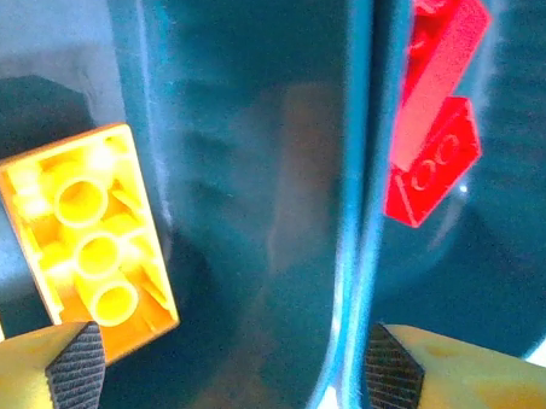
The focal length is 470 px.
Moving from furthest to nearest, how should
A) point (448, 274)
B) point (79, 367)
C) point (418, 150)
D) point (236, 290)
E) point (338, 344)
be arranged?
point (448, 274) > point (418, 150) > point (236, 290) > point (338, 344) > point (79, 367)

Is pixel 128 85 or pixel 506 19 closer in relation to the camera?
pixel 128 85

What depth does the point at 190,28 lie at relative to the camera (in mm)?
121

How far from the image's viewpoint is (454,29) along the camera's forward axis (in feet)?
0.528

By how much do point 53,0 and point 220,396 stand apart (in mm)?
115

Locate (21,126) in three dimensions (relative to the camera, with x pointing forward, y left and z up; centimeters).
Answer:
(11.4, 6.5, 2.0)

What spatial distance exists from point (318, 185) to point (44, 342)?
2.49 inches

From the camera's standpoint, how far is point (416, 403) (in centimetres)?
7.9

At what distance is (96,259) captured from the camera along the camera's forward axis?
11.8 centimetres

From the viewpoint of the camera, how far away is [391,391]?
0.292 feet

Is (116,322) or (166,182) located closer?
(116,322)

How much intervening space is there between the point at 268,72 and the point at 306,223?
3.6cm

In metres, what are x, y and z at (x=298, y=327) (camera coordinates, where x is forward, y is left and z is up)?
(0.124, -0.006, -0.032)

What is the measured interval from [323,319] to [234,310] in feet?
0.110

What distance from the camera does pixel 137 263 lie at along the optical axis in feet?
0.420

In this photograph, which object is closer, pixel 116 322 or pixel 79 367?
pixel 79 367

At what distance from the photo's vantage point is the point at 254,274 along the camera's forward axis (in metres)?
0.134

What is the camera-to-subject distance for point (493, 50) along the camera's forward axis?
0.234 meters

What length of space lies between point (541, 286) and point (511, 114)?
83mm

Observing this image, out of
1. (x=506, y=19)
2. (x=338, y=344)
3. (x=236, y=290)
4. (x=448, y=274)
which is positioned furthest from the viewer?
(x=448, y=274)

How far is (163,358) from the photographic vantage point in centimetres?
15.0

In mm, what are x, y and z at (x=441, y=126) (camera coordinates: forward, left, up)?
(192, -67, 31)

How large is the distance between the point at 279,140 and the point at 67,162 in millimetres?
50
